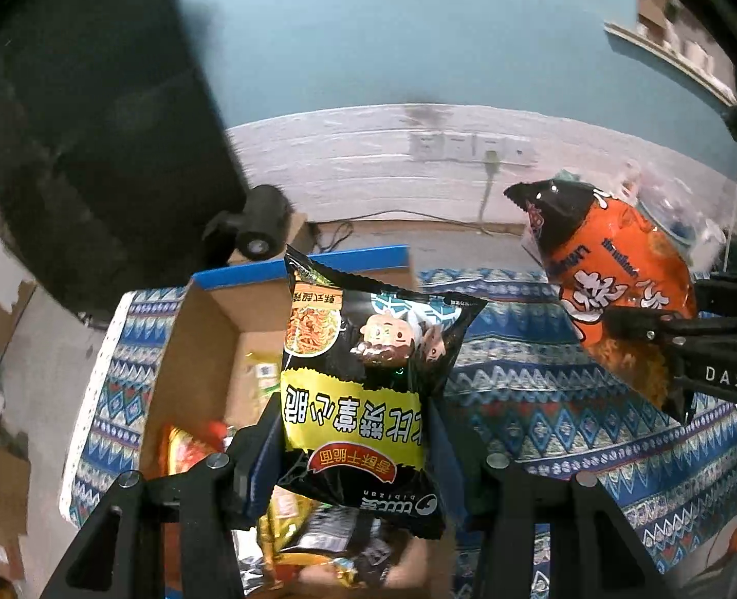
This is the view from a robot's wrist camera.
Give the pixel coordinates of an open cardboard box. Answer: 203,352
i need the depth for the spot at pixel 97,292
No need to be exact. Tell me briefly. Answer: I'd estimate 545 millimeters.
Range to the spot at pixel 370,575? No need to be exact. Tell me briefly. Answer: 161 millimeters, roughly.
